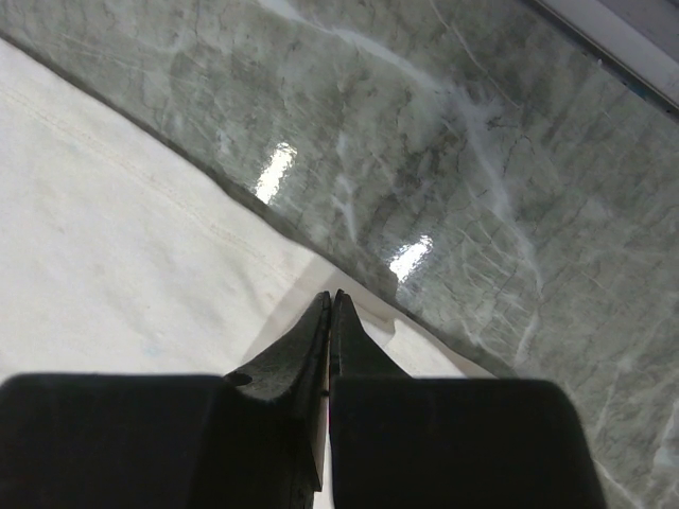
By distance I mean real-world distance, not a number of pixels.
Q1. Judging from the image, how far is pixel (474, 40) from pixel (493, 306)?
A1. 101 mm

Q2. Judging from the image, how far is pixel (214, 72) from pixel (201, 63)?
A2. 6 mm

Q3. Judging from the image, how far is pixel (166, 351) from pixel (581, 317)?
A3. 193 mm

Q4. I want to know how far pixel (201, 63) is from the camera.
A4. 143 mm

Q5. From the camera's point of view, is pixel (493, 306) more than 94 mm away?
A5. yes

Q6. Depth-wise, how much farther is pixel (166, 351) than pixel (474, 40)?
A6. 79 mm

Q7. distance camera pixel (581, 317)
A7. 169 mm

Q8. Who is nearer to the camera, pixel (192, 226) or pixel (214, 72)?
A8. pixel (214, 72)

